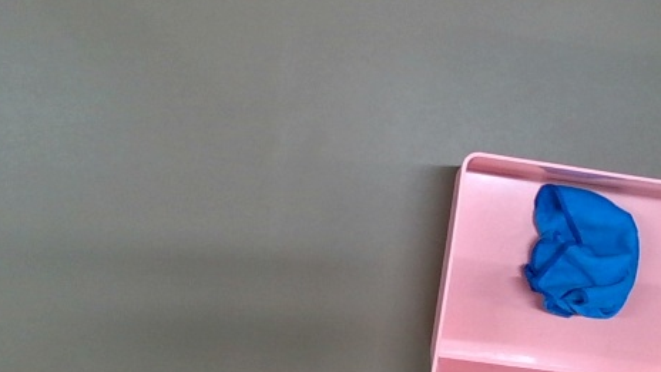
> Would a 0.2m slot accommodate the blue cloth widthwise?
Yes
